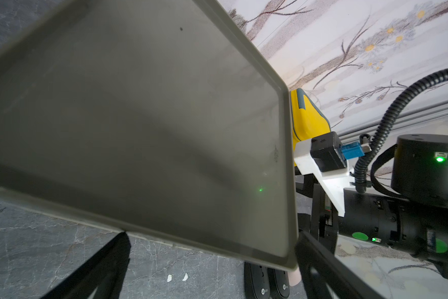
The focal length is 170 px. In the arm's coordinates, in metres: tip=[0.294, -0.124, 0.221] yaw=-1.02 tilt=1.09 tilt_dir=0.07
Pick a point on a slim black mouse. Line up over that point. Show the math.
Slim black mouse: pixel (257, 284)
Going straight down, the gripper lands at: (191, 239)
Offset right in the picture: about 0.282 m
Offset up in the picture: about -0.091 m
Picture right, in the arm's axes = (cos(yaw), sin(yaw)) = (cos(-1.02), sin(-1.02)) = (0.523, -0.852)
Picture up, in the arm's axes = (-sin(yaw), cos(yaw)) = (0.852, 0.523)
Move = offset right * picture right + offset up * picture up = 0.282 * (0.523, -0.852) + (-0.091) * (0.852, 0.523) = (0.070, -0.288) m
New position = tip + move = (0.294, -0.124) + (0.070, -0.288) = (0.364, -0.412) m
Distance to move = sqrt(0.070^2 + (-0.288)^2) = 0.296 m
Already lined up (within 0.02 m)? 0.296 >= 0.02, so no
